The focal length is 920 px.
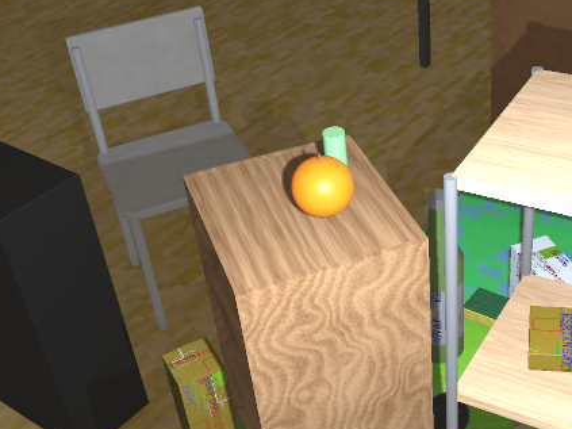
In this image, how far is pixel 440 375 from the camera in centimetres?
143.9

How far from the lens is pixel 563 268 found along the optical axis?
127.9 cm

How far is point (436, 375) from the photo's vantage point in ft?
4.73

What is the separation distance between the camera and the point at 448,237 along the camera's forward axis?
882 mm

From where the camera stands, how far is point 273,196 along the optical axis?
1126 mm

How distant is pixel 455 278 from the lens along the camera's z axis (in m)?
0.91

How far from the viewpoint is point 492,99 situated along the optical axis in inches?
111.82

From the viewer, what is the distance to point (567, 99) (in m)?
0.94

